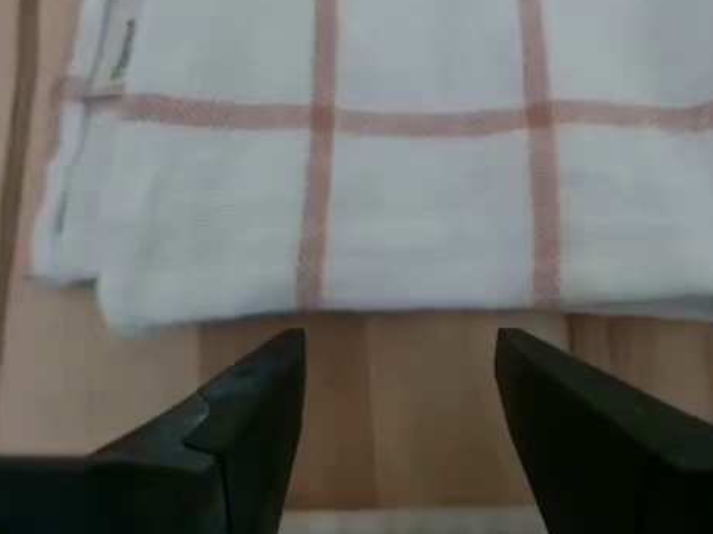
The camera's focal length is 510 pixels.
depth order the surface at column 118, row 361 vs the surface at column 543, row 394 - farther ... the surface at column 118, row 361
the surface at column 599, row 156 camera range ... 127 millimetres
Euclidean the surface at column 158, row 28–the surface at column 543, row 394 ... 130 millimetres
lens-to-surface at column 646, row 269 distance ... 120 millimetres
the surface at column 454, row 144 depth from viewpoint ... 129 millimetres
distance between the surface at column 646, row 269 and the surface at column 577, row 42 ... 63 millimetres
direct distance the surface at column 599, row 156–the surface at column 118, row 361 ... 134 millimetres
